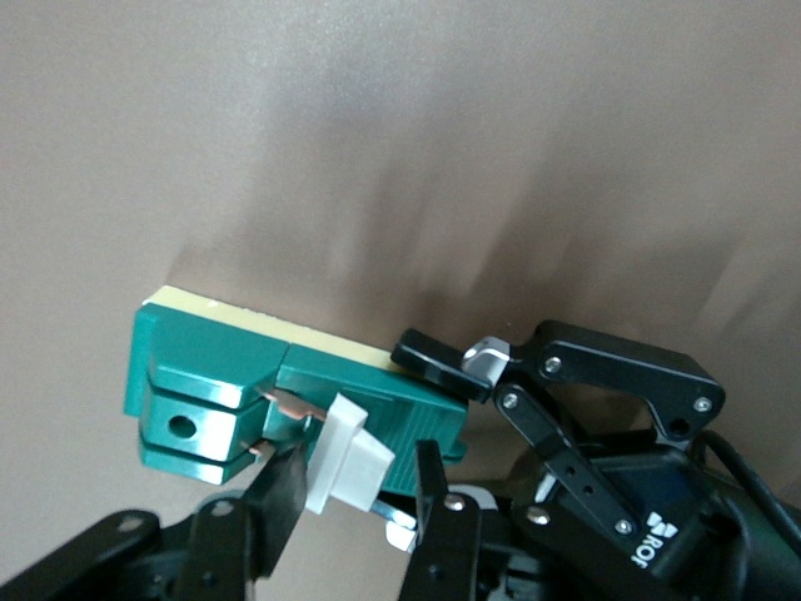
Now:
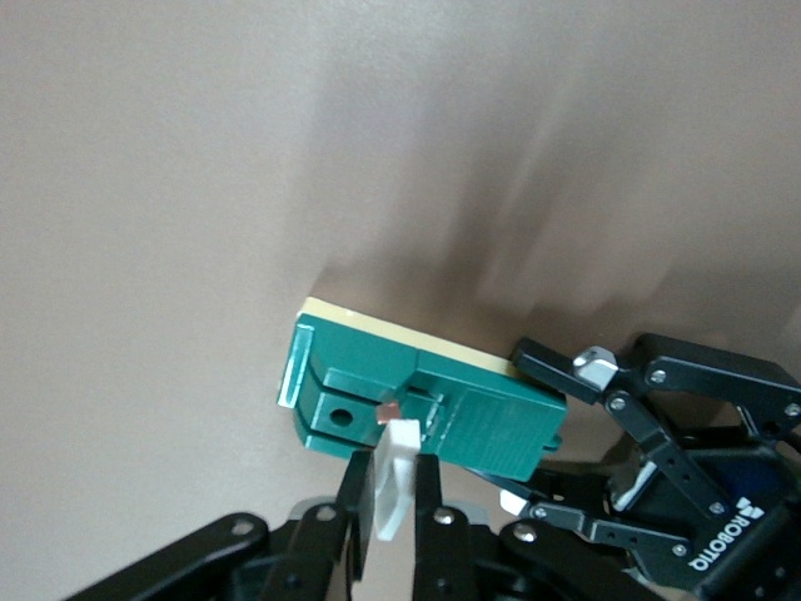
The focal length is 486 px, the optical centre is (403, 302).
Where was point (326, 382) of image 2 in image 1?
[161, 383]
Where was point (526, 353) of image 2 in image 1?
[405, 345]
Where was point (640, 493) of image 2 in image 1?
hidden
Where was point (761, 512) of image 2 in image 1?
[674, 530]
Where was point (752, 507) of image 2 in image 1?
[664, 524]
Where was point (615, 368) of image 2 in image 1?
[506, 359]
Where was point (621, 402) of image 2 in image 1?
[513, 399]
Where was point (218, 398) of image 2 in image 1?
[68, 407]
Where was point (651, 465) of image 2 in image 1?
[550, 476]
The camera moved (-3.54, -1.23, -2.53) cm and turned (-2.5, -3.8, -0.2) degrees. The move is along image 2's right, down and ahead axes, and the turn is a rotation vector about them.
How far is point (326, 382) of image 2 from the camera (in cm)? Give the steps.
In image 1: (161, 383)
Lens distortion: small
With the camera's turn undone = (161, 383) rotated by (2.5, 3.8, 0.2) degrees = (201, 359)
Parallax in x = 201 - 326 = -125 px
Pixels from centre = 201 - 403 = -202 px
Depth = (focal length · move right - pixels from centre · move ahead) / parallax = (486 · (-3.54) - (-202) · (-2.53)) / (-125) = (-1720.44 - 511.06) / (-125) = -2231.5 / (-125) = 17.9 cm
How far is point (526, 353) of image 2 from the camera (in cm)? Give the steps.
In image 1: (405, 345)
Lens distortion: small
With the camera's turn undone = (405, 345) rotated by (2.5, 3.8, 0.2) degrees = (437, 324)
Parallax in x = 437 - 526 = -89 px
Pixels from centre = 437 - 403 = 34 px
Depth = (focal length · move right - pixels from centre · move ahead) / parallax = (486 · (-3.54) - 34 · (-2.53)) / (-89) = (-1720.44 - (-86.02)) / (-89) = -1634.42 / (-89) = 18.4 cm
